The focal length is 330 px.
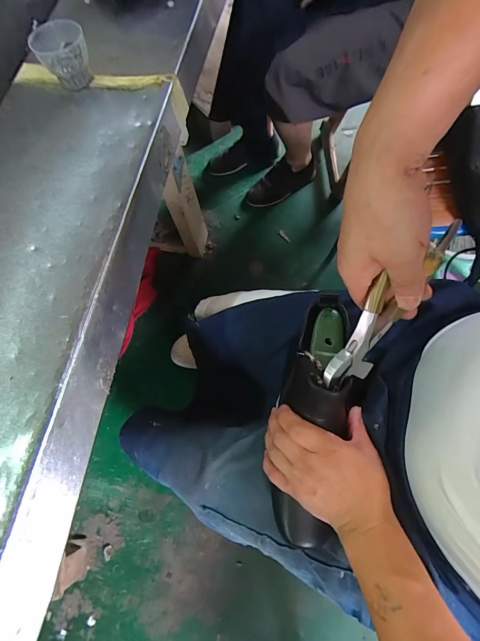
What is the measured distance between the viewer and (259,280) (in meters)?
1.125

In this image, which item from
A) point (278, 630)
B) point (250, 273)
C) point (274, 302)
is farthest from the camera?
point (250, 273)

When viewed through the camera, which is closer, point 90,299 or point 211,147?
point 90,299

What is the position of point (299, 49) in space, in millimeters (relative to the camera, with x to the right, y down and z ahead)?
(124, -564, 687)

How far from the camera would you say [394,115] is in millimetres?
211

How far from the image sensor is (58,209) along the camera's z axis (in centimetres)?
37.4

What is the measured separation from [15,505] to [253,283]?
917mm

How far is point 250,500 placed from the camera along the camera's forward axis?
1.407 feet

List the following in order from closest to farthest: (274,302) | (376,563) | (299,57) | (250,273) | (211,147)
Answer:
(376,563)
(274,302)
(299,57)
(250,273)
(211,147)

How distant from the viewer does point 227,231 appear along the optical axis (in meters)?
1.186

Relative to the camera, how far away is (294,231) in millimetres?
1176

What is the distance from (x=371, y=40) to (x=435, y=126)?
653mm

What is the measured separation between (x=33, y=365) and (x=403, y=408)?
15.72 inches

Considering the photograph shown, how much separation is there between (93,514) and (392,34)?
1.361 meters

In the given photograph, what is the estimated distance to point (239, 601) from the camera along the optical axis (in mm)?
844

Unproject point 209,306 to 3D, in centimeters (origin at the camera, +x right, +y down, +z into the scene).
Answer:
(-5.1, -2.3, 54.8)

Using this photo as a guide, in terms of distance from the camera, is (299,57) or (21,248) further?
(299,57)

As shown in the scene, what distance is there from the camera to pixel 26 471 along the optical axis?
290 mm

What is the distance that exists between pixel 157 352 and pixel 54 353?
30.23 inches

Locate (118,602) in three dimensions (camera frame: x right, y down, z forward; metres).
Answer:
(-0.312, 0.725, 0.848)

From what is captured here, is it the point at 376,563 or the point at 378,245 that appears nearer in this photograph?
the point at 378,245

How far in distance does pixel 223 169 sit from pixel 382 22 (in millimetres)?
724

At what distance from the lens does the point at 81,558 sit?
850mm
